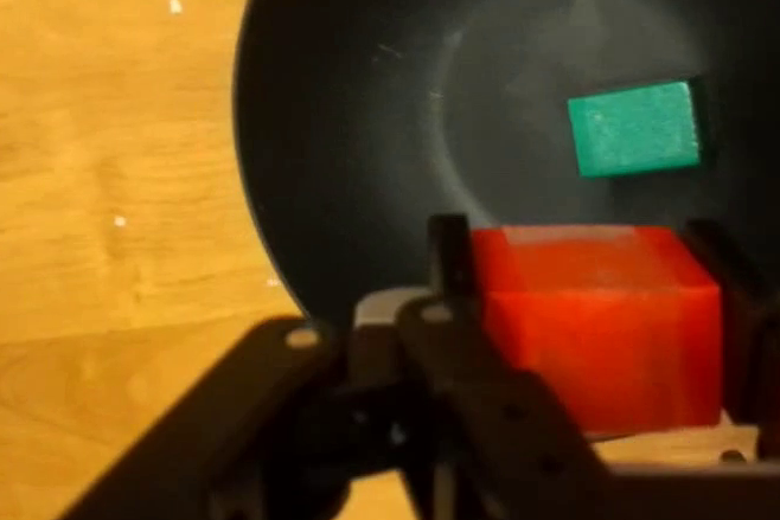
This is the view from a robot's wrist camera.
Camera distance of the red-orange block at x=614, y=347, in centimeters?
13.4 cm
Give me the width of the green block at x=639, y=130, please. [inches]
1.0 in
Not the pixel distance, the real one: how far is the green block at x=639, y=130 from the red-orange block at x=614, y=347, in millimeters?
133 mm
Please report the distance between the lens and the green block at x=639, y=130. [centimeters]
25.5 cm
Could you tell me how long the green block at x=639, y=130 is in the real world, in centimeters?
3.7 cm
